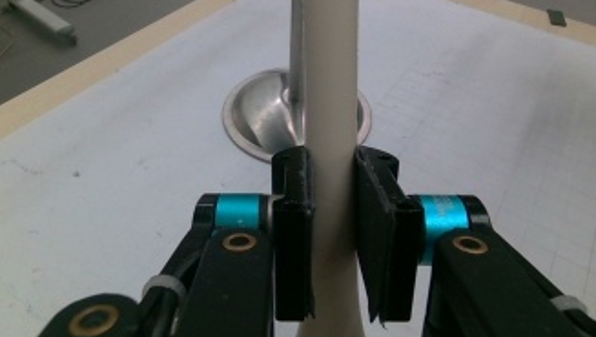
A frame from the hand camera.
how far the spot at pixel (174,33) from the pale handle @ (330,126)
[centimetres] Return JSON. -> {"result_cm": 45.6}
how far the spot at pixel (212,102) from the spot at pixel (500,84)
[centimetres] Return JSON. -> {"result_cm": 32.1}
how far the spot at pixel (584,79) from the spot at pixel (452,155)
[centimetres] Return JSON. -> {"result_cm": 23.2}
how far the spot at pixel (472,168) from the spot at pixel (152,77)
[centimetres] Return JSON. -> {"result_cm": 34.1}
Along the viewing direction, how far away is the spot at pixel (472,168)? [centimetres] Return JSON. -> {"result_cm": 36.1}
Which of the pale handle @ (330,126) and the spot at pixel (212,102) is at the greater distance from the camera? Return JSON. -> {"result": "spot at pixel (212,102)"}
